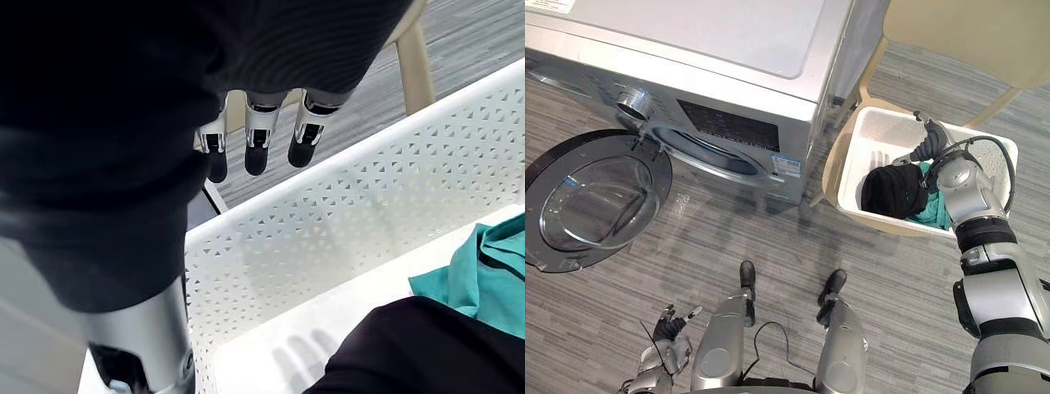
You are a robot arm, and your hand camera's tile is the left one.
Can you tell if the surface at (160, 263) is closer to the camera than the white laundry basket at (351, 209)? yes
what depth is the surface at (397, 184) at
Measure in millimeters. about 228 mm
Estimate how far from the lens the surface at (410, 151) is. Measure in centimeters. about 21.5 cm
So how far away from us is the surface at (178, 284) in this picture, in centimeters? about 6.4 cm
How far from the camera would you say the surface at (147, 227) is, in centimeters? about 5.1 cm
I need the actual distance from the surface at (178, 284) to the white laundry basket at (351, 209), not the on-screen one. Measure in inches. about 7.5 in
